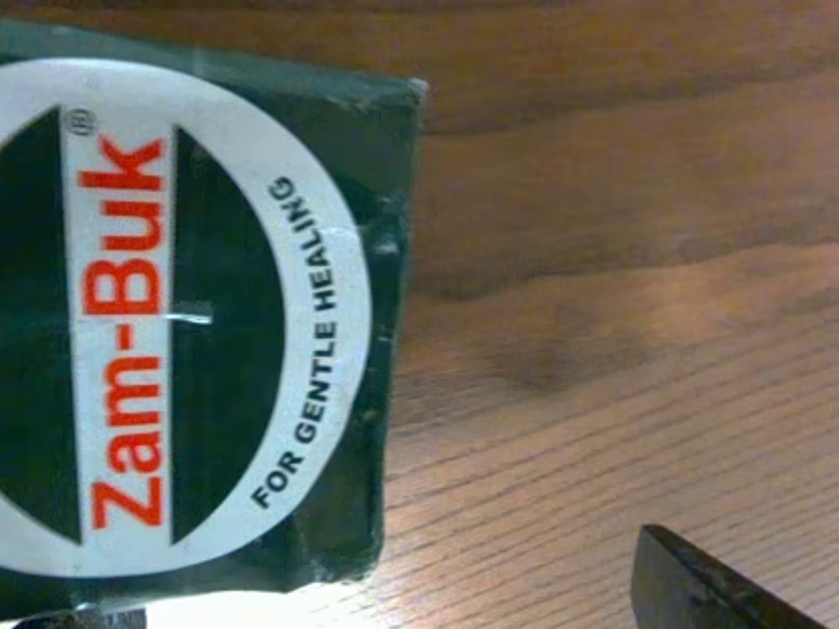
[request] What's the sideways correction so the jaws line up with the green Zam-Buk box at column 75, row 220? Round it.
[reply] Left by 3 centimeters
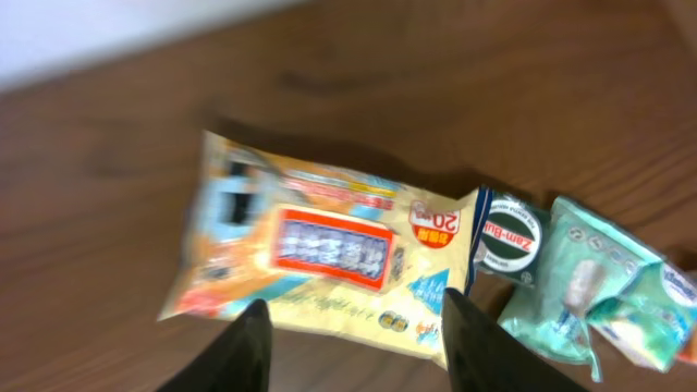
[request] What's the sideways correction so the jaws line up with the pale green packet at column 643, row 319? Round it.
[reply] Right by 23 centimeters
